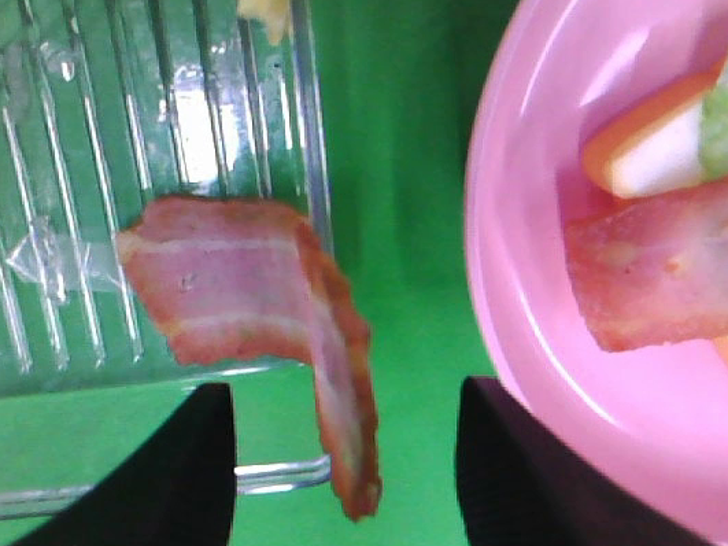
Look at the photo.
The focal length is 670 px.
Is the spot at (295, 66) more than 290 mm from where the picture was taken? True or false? false
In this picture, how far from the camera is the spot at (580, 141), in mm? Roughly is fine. 183 mm
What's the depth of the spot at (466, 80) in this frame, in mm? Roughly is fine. 182 mm
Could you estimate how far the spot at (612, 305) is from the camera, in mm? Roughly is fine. 182 mm
